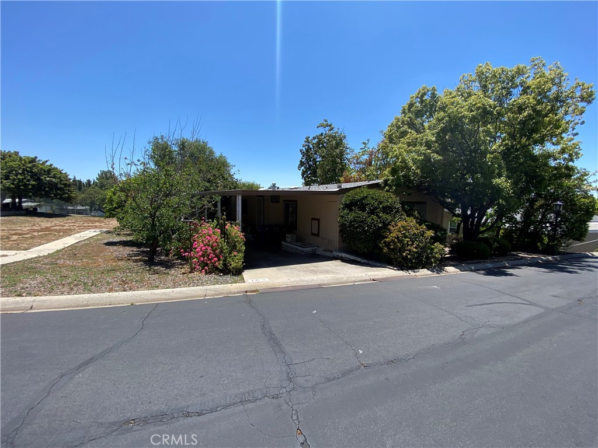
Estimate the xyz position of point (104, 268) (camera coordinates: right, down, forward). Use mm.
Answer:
(-5561, 1259, 7738)

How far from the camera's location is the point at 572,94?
38.2ft

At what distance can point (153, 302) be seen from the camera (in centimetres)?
548

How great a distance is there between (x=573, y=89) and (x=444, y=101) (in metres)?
6.17

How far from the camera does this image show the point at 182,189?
8781 mm

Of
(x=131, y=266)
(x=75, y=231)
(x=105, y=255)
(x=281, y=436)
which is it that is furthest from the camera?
(x=75, y=231)

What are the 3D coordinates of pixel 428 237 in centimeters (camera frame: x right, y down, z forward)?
(455, 46, 949)

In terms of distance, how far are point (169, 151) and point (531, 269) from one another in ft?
47.4

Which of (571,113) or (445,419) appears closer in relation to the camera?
(445,419)

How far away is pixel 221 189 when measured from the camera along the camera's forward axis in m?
22.2

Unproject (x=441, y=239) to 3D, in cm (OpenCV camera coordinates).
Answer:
(555, 60, 1054)

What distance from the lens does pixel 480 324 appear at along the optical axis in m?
4.67

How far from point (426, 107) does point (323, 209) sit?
910 cm

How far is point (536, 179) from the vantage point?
11.5 m

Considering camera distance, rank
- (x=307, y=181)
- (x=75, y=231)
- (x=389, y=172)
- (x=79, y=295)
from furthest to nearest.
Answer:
(x=307, y=181)
(x=75, y=231)
(x=389, y=172)
(x=79, y=295)

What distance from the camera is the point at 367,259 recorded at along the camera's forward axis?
34.0 ft

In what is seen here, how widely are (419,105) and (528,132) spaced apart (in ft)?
20.9

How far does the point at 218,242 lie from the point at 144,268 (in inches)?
89.1

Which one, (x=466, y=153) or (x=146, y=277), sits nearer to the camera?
(x=146, y=277)

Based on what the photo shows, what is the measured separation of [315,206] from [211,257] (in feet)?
21.0

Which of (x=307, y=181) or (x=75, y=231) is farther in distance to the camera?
(x=307, y=181)

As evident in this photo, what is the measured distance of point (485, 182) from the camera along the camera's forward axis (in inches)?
388

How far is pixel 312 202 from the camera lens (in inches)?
515
